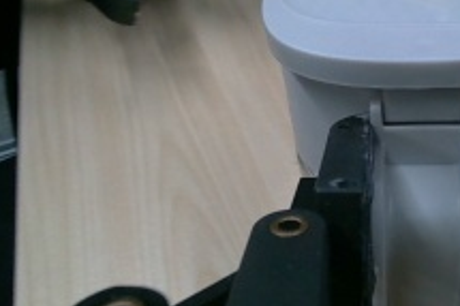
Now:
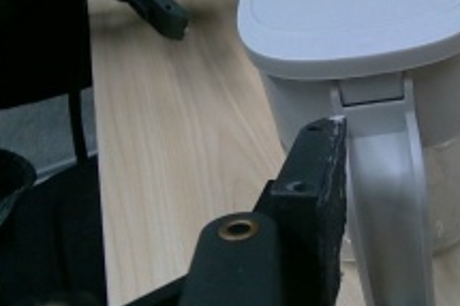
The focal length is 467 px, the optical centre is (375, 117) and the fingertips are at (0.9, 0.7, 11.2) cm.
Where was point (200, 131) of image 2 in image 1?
[141, 130]
